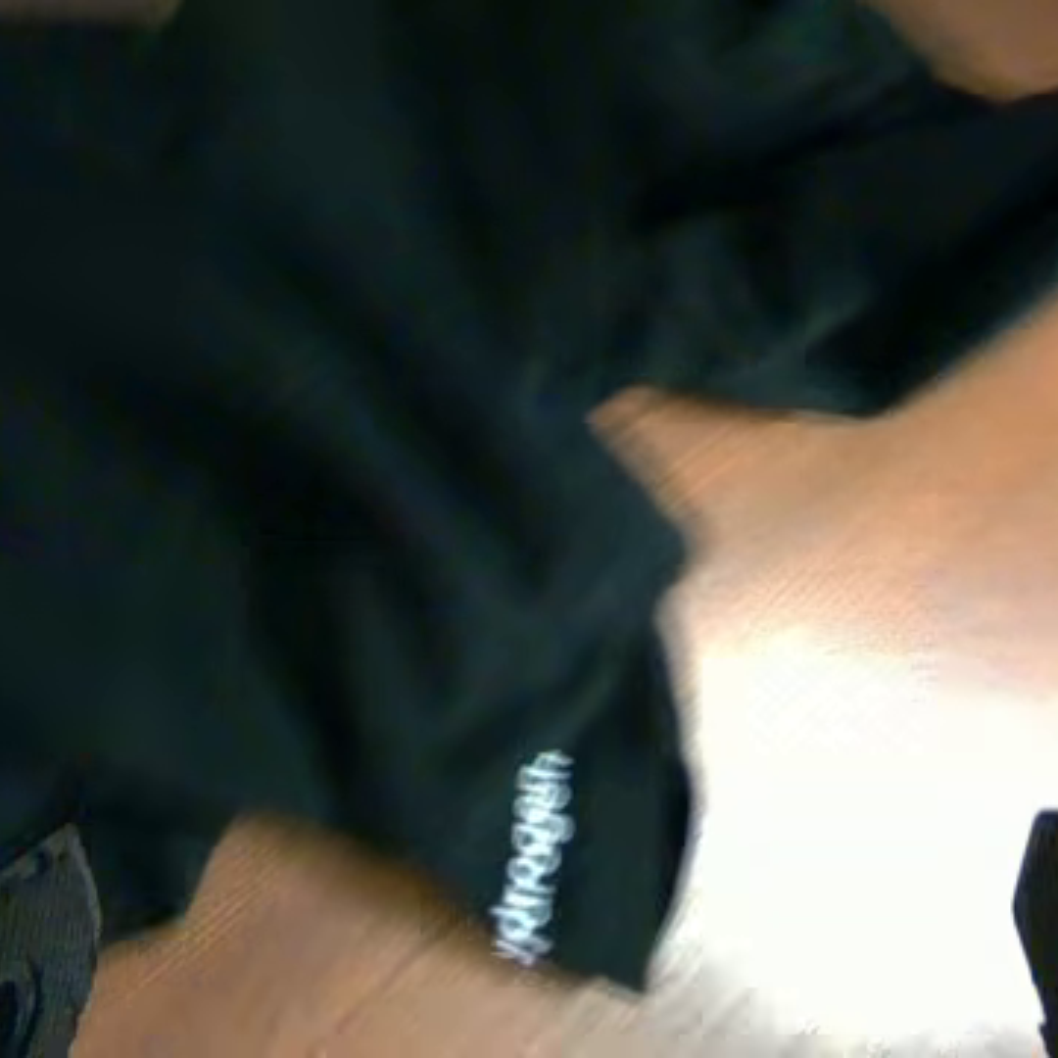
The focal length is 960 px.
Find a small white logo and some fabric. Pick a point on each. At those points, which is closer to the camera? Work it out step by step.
Small white logo: at (545, 780), depth ≈ 21.6 cm
Fabric: at (145, 539), depth ≈ 19.0 cm
Depths: 19.0 < 21.6
Closer to the camera: fabric
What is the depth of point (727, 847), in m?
0.25
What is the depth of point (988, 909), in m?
0.29
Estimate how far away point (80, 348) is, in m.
0.19
